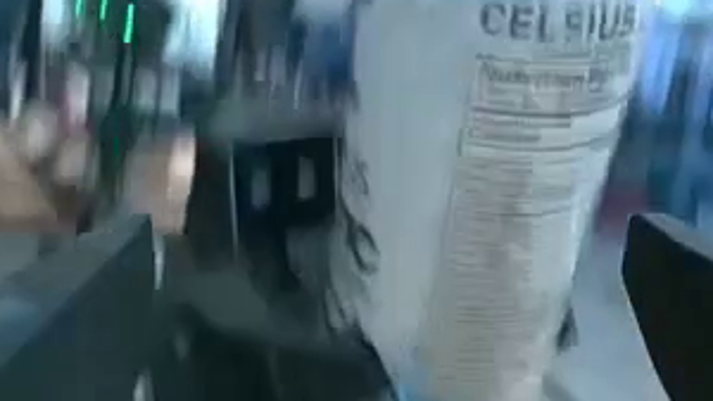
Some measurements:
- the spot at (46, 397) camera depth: 74 millimetres
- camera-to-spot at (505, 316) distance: 171 millimetres
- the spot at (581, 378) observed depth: 3170 millimetres
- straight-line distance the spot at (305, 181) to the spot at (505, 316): 113 millimetres
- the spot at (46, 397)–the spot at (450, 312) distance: 108 millimetres
